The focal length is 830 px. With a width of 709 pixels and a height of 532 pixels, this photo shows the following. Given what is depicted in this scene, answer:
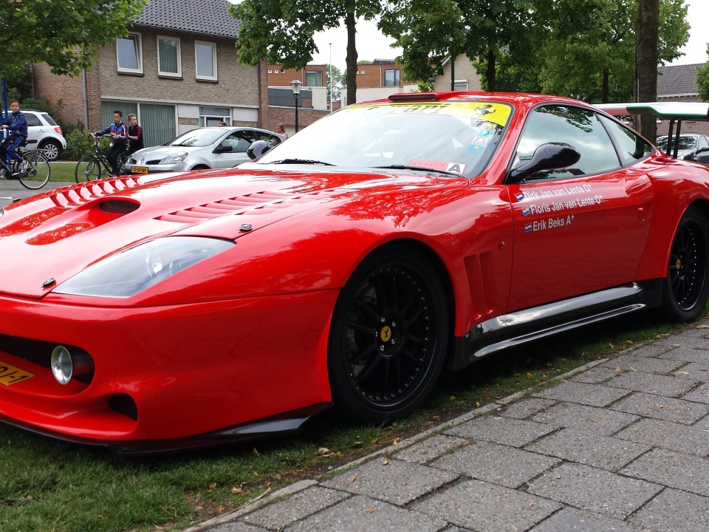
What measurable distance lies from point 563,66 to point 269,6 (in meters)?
16.6

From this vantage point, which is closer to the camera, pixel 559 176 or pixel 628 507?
pixel 628 507

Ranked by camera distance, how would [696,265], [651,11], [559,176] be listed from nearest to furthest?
1. [559,176]
2. [696,265]
3. [651,11]

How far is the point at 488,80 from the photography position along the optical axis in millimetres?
23270

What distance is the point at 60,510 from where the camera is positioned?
7.67 feet

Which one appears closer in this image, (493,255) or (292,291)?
(292,291)

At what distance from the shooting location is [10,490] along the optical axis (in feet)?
8.21

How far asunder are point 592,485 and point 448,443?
1.76 feet

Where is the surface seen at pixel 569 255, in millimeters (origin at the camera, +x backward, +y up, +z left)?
(-4008, 52, -1044)

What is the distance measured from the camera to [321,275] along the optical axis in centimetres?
281

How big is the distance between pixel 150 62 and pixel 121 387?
33682 mm

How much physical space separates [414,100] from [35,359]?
2.46m

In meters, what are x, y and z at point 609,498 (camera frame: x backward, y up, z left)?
(-2.45, -0.69, -0.76)

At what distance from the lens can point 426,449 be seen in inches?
112

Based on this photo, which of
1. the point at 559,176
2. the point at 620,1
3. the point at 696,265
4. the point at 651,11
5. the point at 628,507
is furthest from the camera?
the point at 620,1

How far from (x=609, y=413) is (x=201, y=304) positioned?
5.58 ft

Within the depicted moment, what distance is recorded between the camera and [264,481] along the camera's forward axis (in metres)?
2.63

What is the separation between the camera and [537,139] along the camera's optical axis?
413 centimetres

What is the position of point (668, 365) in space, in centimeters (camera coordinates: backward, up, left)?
(-402, -48, -153)

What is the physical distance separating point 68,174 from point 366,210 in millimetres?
18014

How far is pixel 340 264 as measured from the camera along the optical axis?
2.86 m

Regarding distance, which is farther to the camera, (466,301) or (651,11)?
(651,11)

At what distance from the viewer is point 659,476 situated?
8.60 ft
